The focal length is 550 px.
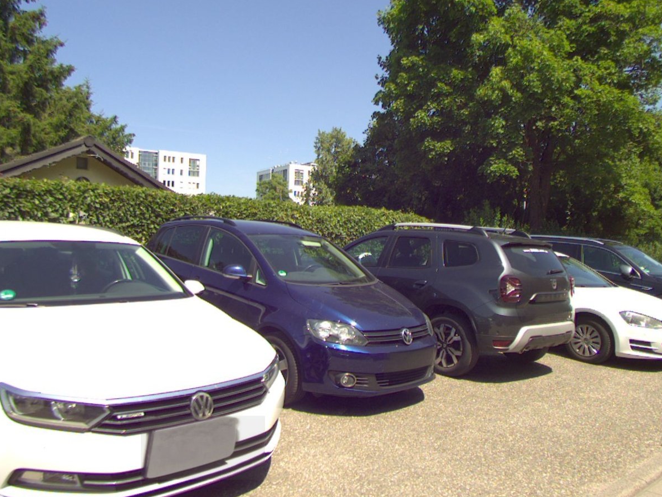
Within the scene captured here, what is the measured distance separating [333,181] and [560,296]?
20.6 metres

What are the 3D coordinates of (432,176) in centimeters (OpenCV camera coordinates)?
(355, -244, 1979)

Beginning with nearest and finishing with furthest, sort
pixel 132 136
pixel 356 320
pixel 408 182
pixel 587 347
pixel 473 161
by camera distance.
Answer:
pixel 356 320
pixel 587 347
pixel 473 161
pixel 408 182
pixel 132 136

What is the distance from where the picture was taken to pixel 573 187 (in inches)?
816

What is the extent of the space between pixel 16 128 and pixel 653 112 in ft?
68.3

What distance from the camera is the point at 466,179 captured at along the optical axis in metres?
21.5

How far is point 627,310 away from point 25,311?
7120 mm

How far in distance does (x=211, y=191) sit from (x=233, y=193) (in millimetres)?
470

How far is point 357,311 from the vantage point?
4754 mm

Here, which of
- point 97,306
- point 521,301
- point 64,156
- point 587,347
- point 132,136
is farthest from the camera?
point 132,136

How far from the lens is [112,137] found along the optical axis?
26347mm

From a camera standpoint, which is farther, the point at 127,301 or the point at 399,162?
the point at 399,162

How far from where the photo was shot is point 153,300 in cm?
363

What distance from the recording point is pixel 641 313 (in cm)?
743

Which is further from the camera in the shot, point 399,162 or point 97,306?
point 399,162

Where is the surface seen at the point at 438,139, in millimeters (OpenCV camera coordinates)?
(3436, -3382, 18102)

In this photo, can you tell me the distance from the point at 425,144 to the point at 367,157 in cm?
800

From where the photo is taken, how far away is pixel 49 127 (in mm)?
19362

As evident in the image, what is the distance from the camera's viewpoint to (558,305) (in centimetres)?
622

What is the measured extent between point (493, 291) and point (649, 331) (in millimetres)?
2725

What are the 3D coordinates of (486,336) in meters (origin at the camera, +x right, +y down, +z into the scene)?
(1.64, 0.90, 6.00)

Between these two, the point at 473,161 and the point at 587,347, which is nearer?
the point at 587,347

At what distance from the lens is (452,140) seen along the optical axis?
17.9 metres
